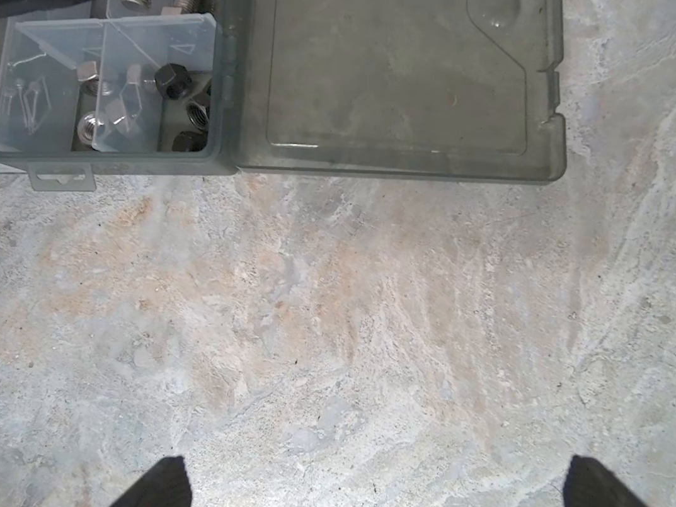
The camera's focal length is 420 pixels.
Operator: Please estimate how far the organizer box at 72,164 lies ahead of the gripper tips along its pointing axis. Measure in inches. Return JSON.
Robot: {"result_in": 7.2}
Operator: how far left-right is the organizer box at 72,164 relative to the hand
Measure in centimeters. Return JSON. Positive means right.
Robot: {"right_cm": -17.6}
